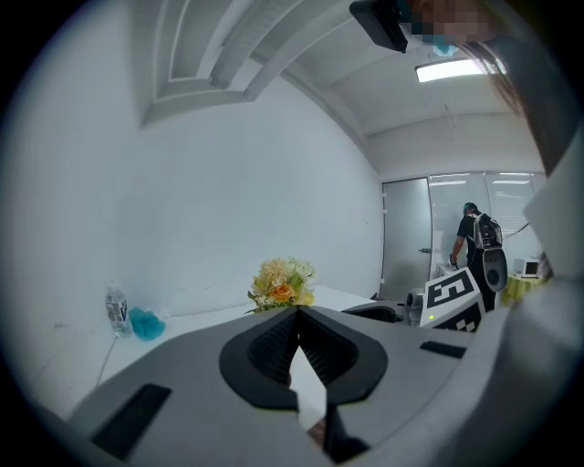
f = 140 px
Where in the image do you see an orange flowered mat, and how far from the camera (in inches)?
The camera can't see the orange flowered mat from here.
